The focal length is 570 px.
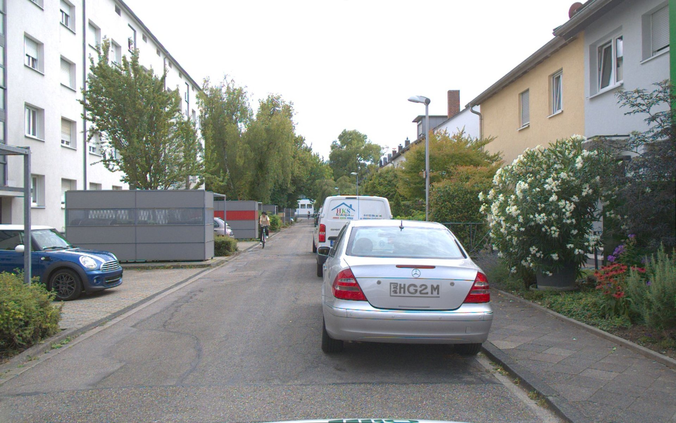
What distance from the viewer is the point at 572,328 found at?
7.21 m

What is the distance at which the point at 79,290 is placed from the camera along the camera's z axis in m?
11.2

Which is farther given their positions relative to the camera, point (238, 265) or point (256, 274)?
point (238, 265)

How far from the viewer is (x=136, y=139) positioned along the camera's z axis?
72.5ft

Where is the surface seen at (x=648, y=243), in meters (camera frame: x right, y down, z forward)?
(4.29, 0.48, 7.99)

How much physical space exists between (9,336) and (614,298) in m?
7.19

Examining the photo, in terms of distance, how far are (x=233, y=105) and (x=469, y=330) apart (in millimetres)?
46138

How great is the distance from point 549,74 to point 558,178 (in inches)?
347

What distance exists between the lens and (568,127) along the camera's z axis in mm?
16140

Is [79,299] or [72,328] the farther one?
[79,299]

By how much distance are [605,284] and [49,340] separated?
22.8 feet

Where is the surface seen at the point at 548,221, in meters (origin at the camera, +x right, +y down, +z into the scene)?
(3.28, 0.20, 9.08)

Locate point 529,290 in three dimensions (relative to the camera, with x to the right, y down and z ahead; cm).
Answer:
(311, 131, 951)

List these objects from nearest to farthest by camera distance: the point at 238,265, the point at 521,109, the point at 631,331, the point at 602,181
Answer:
the point at 631,331 < the point at 602,181 < the point at 238,265 < the point at 521,109

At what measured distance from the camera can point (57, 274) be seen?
11195mm

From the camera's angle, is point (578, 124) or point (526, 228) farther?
point (578, 124)

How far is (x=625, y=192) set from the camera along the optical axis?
8113mm

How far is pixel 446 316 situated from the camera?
17.6ft

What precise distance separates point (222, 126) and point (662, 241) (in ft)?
148

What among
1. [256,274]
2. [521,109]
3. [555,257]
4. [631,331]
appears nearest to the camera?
[631,331]

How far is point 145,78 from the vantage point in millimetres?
21522

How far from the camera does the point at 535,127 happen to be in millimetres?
18491

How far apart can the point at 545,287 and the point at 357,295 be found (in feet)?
17.8
